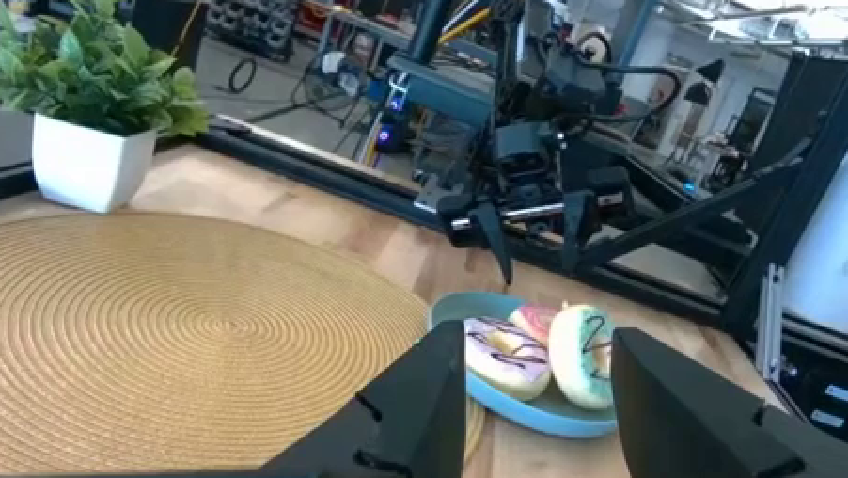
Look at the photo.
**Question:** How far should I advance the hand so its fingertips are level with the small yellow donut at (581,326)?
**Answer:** 299 mm

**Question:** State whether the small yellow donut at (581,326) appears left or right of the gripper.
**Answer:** right

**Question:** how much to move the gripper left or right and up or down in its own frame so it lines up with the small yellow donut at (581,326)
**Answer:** right by 54 mm / down by 152 mm

